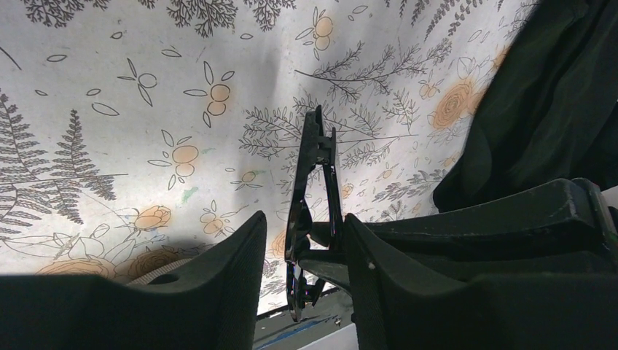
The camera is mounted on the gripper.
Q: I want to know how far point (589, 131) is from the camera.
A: roughly 345mm
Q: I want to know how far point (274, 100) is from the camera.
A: roughly 167mm
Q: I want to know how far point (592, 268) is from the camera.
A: roughly 100mm
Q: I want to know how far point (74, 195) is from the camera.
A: roughly 143mm
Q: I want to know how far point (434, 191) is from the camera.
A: roughly 346mm
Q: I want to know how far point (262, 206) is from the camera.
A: roughly 215mm
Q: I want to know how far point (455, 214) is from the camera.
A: roughly 145mm
